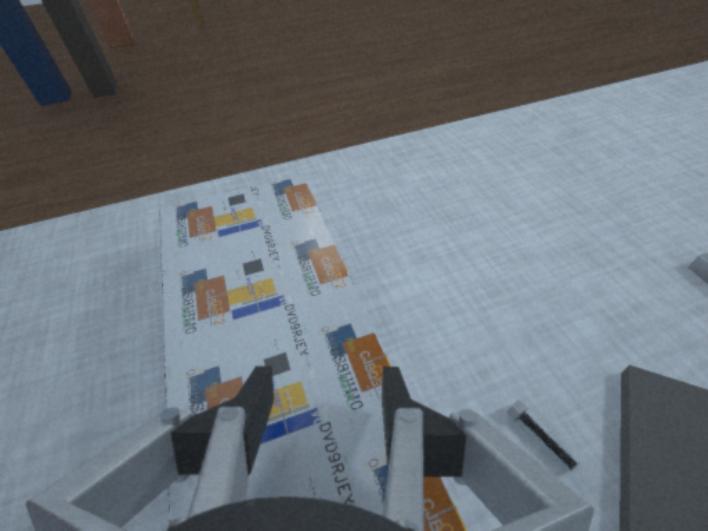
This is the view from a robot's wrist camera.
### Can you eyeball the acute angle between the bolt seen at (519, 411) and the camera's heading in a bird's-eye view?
33°

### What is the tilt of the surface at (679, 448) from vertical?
90°

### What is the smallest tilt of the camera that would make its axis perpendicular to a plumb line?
48°

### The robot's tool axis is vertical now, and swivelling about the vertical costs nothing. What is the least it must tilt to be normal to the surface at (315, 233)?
0°

